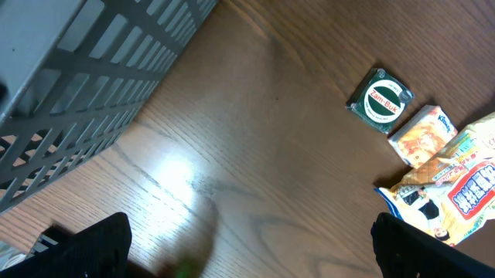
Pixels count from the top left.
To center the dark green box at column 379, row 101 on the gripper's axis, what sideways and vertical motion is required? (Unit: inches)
Go 6.7 inches right and 1.1 inches down.

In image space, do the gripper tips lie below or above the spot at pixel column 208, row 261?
In the 2D image, the gripper tips are above the spot at pixel column 208, row 261.

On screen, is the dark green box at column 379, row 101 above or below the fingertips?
In the picture, the dark green box at column 379, row 101 is above the fingertips.

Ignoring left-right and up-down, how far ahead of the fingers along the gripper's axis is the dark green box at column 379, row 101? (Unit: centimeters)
Roughly 24.6 centimeters ahead of the tips.

